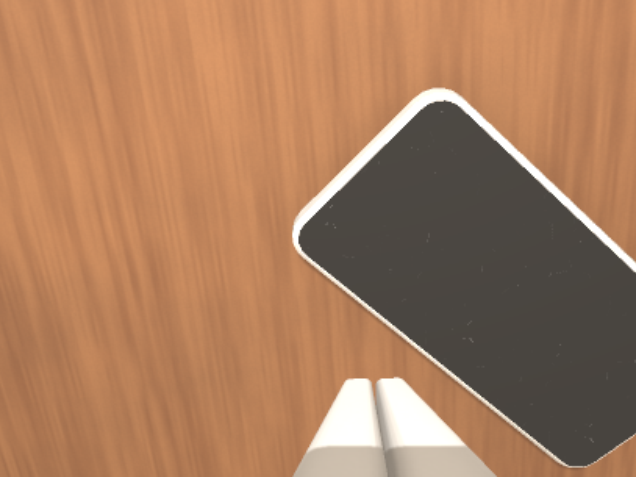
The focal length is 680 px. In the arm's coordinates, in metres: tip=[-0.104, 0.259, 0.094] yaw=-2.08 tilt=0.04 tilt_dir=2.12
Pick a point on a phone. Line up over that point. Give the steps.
Phone: at (500, 280)
Going straight down, the gripper lands at: (344, 150)
Offset right in the image ≈ 0.051 m
Offset up in the image ≈ -0.044 m
Image right, in the arm's axes = (cos(yaw), sin(yaw)) = (cos(-2.08), sin(-2.08)) = (-0.487, -0.873)
Image up, in the arm's axes = (-sin(yaw), cos(yaw)) = (0.873, -0.487)
Move = offset right × image right + offset up × image up = 0.051 × (-0.487, -0.873) + (-0.044) × (0.873, -0.487) = (-0.063, -0.023) m
New position = tip + move = (-0.104, 0.259) + (-0.063, -0.023) = (-0.167, 0.236) m
Length of the move = √((-0.063)² + (-0.023)²) = 0.067 m
Lined up already (within 0.02 m)? 0.067 ≥ 0.02, so no
